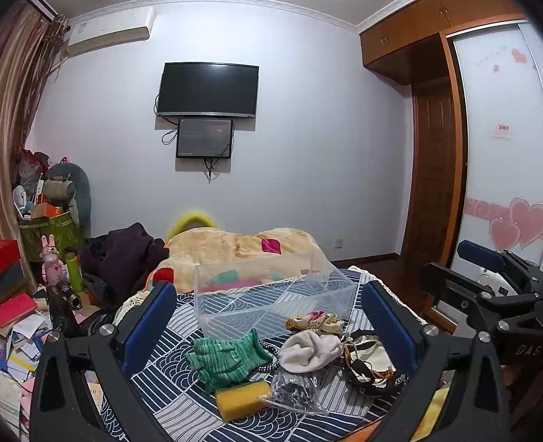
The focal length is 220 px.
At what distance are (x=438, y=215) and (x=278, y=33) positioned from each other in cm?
226.9

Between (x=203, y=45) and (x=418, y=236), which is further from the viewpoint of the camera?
(x=418, y=236)

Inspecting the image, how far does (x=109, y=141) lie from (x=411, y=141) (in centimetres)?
294.4

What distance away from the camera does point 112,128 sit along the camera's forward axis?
127.4 centimetres

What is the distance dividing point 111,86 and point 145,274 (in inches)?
62.15

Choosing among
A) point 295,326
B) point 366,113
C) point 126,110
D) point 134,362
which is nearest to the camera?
point 134,362

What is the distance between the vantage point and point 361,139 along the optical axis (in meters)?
1.895

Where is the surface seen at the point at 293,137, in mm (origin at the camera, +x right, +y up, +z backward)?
(180, 673, -1712)

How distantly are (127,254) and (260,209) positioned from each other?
3.960 ft

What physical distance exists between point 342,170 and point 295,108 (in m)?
0.689

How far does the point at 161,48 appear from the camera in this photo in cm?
122.2

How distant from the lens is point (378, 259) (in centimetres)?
228.1

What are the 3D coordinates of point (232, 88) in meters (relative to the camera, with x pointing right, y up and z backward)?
(-0.287, 0.980, -1.418)

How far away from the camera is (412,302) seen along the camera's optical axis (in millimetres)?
1483

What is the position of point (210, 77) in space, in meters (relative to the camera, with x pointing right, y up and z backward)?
(-0.452, 1.056, -1.351)

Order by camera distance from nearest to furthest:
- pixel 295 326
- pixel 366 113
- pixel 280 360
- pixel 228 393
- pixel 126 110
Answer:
1. pixel 228 393
2. pixel 280 360
3. pixel 295 326
4. pixel 126 110
5. pixel 366 113

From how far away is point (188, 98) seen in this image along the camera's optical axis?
1348 mm

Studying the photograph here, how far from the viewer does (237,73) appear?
1.396m

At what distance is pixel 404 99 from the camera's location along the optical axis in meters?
1.961

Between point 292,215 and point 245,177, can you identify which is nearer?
point 245,177

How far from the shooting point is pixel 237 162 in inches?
64.33

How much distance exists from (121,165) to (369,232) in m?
2.360

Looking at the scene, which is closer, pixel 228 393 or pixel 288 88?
pixel 228 393
